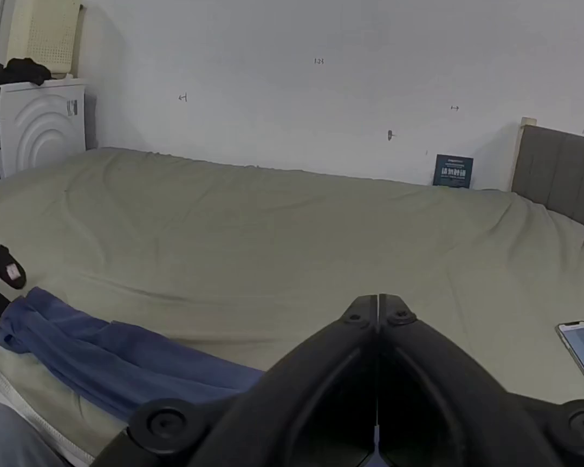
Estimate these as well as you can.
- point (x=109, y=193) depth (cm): 82.7
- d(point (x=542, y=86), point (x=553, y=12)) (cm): 38.6
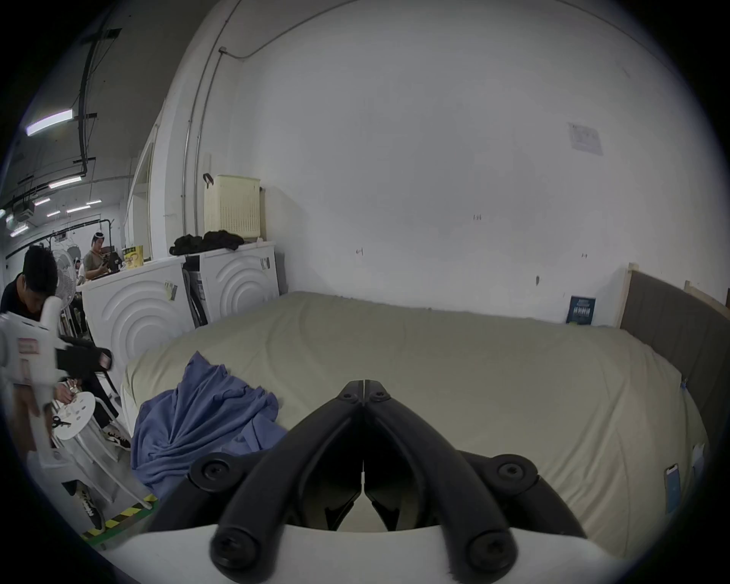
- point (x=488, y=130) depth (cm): 76.6
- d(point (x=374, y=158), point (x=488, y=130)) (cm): 63.6
